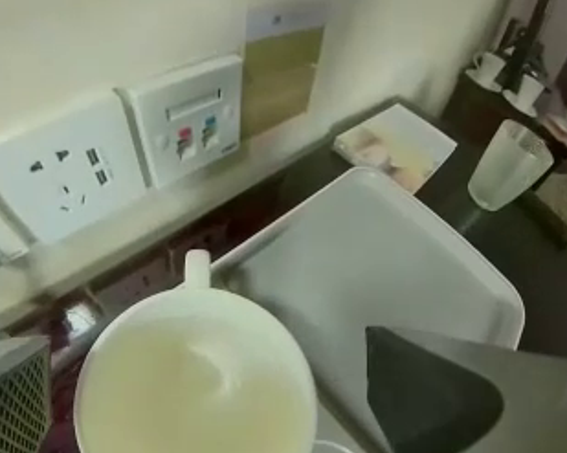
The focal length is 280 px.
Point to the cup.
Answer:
[195, 411]

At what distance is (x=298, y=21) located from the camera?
201 mm

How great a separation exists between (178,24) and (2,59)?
0.101 meters

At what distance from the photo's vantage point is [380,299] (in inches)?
9.17

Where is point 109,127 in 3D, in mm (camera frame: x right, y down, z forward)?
(-102, -60, 136)

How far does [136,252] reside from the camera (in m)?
0.230

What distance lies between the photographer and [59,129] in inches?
4.43

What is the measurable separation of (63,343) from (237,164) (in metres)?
0.229

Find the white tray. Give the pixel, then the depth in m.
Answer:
(410, 257), 0.265 m

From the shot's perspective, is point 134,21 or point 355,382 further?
point 355,382

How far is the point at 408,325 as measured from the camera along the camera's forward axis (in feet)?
0.738

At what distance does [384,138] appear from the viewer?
14.45 inches

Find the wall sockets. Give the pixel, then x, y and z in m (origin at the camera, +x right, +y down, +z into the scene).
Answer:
[81, 167], at (-0.123, -0.036, 0.138)

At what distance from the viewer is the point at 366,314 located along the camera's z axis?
22.3 centimetres

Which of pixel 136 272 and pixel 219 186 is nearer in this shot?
pixel 136 272

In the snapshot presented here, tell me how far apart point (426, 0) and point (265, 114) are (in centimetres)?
36.2

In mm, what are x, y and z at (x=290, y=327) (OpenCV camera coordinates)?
(7, 74, 202)

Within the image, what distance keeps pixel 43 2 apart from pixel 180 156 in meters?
0.140

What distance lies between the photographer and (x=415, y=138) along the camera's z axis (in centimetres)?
38.6

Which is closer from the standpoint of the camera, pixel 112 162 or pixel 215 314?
pixel 215 314
